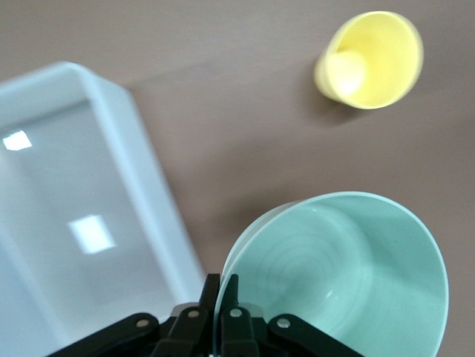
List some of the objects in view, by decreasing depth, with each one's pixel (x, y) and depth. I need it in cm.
white plastic bin: [93, 236], 35.7 cm
yellow cup: [375, 59], 29.6 cm

